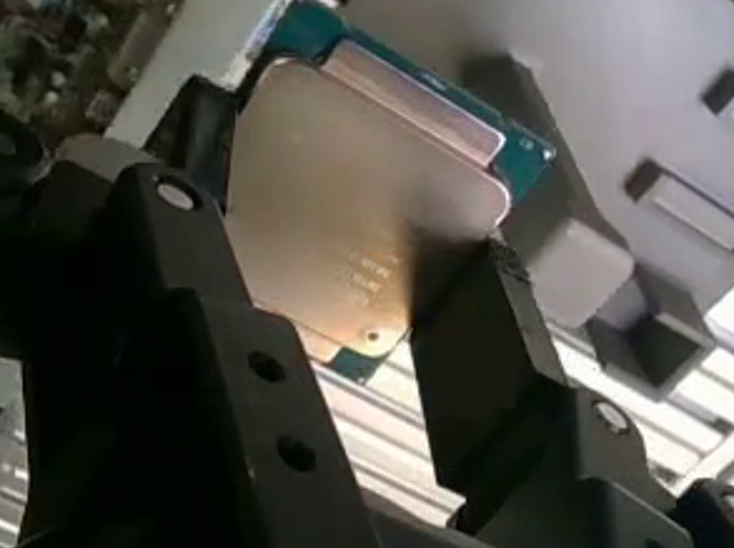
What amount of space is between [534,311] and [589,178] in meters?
0.29

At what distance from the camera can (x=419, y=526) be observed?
0.09 meters

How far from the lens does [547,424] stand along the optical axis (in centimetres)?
12.3

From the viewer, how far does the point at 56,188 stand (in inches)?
4.35

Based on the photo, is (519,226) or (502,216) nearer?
(502,216)

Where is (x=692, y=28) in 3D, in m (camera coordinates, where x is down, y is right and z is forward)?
(-0.095, 0.126, 0.388)

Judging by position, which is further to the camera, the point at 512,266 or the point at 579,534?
the point at 512,266

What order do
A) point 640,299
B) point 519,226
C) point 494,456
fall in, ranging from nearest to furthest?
point 494,456, point 519,226, point 640,299

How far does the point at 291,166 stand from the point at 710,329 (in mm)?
380

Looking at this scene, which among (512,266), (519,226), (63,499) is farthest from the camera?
(519,226)

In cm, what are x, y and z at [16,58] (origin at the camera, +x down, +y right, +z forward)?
(-8.0, -13.1, 36.1)

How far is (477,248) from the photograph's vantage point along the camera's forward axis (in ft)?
0.49

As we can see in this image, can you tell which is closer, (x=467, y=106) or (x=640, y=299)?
(x=467, y=106)

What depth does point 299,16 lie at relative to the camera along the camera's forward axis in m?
0.13

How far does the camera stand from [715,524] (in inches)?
4.44

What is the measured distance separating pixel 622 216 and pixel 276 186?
31.5 centimetres

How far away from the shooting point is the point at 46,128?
14.60 inches

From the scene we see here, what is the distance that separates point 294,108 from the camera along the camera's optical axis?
0.444ft

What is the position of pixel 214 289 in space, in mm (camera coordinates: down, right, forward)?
(1, -15, 96)

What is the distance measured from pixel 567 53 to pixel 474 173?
0.27m

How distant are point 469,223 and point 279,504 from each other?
8.2cm

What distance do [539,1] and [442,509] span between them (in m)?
0.28

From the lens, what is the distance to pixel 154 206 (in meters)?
0.10
